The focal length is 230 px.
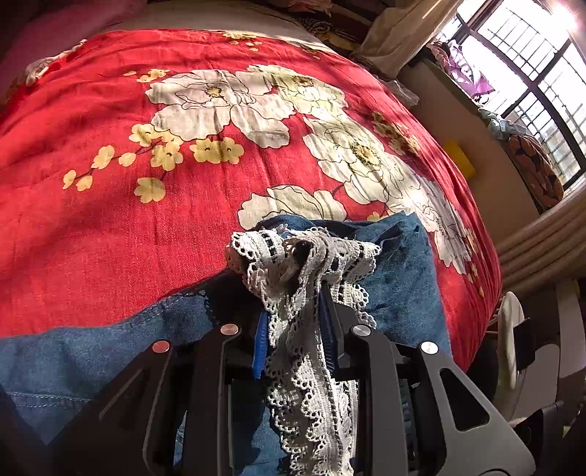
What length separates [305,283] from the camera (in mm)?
109

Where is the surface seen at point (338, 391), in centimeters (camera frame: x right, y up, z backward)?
(2.5, -8.5, -9.9)

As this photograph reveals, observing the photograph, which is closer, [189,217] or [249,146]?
[189,217]

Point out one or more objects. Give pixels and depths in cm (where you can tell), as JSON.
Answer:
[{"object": "window", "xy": [530, 66]}, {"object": "bunched lace hem", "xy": [293, 271]}, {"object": "white fan", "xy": [510, 344]}, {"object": "red floral bedspread", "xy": [146, 204], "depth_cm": 12.4}, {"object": "cushion", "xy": [538, 171]}]

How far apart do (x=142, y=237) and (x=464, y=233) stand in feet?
1.304

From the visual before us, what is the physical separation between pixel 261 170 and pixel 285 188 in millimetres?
24

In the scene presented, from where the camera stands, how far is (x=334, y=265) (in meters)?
0.114

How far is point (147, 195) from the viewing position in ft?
0.414

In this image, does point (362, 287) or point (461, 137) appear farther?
point (461, 137)

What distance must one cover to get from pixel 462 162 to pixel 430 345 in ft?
4.918

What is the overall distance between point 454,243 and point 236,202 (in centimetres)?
29.0

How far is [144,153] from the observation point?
0.137 metres

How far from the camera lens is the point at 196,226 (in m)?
0.132

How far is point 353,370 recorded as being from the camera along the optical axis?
0.066 metres

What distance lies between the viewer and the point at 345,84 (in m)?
0.367

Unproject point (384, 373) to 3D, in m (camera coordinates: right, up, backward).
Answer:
(0.028, -0.042, -0.055)

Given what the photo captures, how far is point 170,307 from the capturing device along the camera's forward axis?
0.094m
